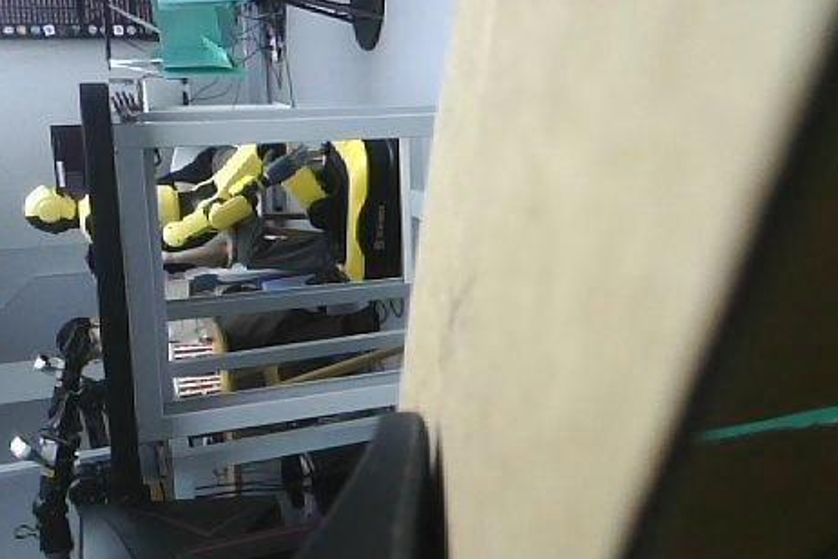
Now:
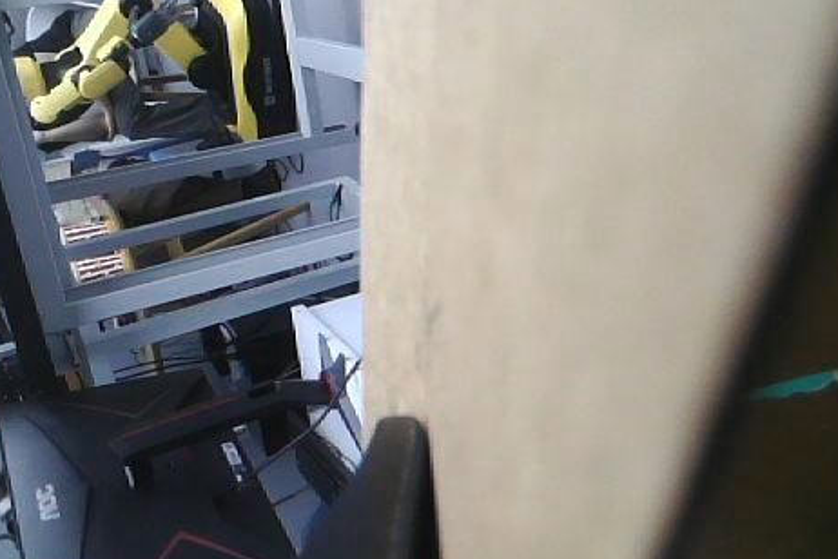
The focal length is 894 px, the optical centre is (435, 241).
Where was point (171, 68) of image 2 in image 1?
[294, 206]
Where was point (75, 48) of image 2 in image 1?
[211, 181]
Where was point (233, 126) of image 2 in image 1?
[342, 265]
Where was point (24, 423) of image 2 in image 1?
[104, 526]
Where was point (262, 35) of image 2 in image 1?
[379, 185]
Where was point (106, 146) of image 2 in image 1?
[224, 272]
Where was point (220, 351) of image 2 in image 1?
[297, 482]
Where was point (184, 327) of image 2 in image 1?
[267, 453]
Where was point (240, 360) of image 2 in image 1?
[314, 494]
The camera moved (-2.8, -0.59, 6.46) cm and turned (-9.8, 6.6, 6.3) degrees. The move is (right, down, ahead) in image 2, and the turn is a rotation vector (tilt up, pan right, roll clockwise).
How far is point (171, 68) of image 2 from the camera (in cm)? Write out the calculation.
Match in image 1: (294, 206)
Lens distortion: small
Corrected for the turn = (294, 206) rotated by (9.8, -6.6, -6.3) degrees = (170, 70)
Shift in y = 70 - 68 = 2 px, too small to triangulate
Depth ≈ 353.1 cm
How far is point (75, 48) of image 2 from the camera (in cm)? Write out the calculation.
Match in image 1: (211, 181)
Lens distortion: small
Corrected for the turn = (211, 181) rotated by (9.8, -6.6, -6.3) degrees = (76, 52)
Shift in y = 52 - 48 = 4 px, too small to triangulate
Depth ≈ 324.8 cm
